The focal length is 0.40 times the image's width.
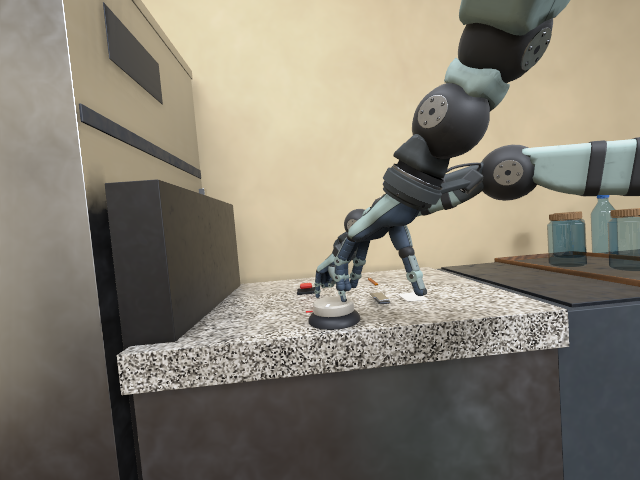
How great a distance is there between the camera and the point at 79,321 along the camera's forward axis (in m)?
0.600

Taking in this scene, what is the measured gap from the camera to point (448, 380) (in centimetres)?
65.1

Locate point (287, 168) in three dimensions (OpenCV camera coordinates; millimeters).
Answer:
(-160, -353, 1351)

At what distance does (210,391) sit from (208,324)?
0.591 ft

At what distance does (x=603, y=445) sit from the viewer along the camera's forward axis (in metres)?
0.679

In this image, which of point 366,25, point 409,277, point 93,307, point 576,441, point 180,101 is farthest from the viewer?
point 366,25

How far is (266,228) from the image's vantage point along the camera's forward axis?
4.451 ft

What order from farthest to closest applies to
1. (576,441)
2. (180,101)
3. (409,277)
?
(180,101) > (576,441) > (409,277)

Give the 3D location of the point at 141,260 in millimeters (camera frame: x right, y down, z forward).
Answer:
(-412, 47, 631)

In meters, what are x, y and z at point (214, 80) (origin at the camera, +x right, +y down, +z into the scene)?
(-0.507, -0.767, 1.316)

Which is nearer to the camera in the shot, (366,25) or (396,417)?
(396,417)

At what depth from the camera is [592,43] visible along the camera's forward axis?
55.43 inches

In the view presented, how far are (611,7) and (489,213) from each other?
48.26 inches

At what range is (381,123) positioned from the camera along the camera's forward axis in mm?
1367

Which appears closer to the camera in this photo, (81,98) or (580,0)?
(81,98)

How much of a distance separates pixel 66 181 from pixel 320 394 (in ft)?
2.397

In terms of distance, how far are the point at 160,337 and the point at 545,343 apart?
2.966 ft

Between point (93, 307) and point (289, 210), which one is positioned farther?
point (289, 210)

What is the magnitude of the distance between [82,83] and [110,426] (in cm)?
76.7

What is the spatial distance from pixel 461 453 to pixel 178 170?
1242mm

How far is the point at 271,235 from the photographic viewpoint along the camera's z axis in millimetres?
1359

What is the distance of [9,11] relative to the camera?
56.8 cm

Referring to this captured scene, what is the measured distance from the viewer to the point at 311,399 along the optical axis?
63.5 centimetres
